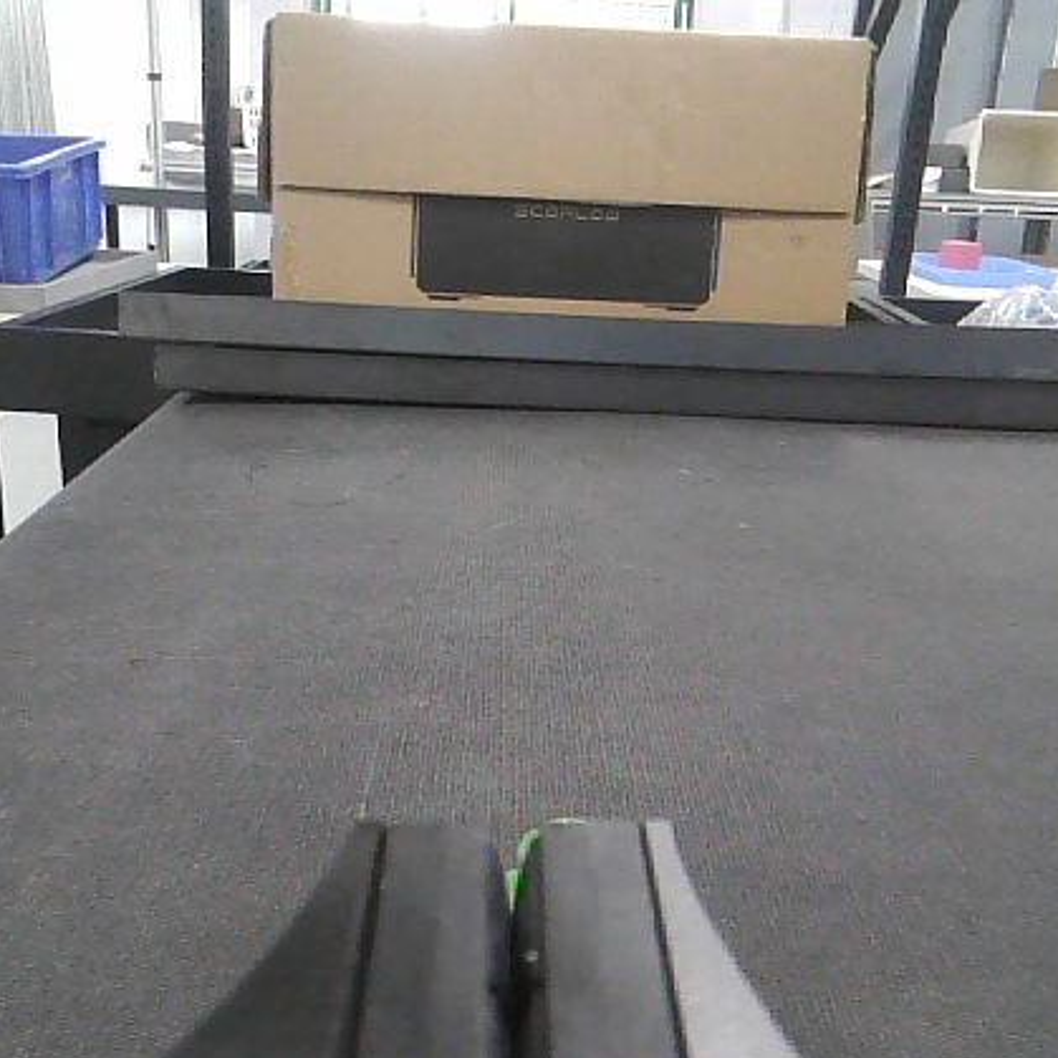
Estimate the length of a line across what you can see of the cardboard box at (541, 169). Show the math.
Real span ~ 47.9 cm
Edge pixels: (263, 157), (859, 183)
Span in the image = sqrt((859 - 263)**2 + (183 - 157)**2) = 597 px
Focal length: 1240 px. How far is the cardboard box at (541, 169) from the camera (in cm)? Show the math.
Depth = focal length * real span / span in the image = 1240 * 47.9 / 597 = 99.5 cm
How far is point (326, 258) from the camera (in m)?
1.012
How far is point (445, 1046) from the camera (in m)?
0.081
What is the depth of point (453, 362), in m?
1.013
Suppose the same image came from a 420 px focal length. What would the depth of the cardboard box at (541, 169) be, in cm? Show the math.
Depth = focal length * real span / span in the image = 420 * 47.9 / 597 = 33.7 cm
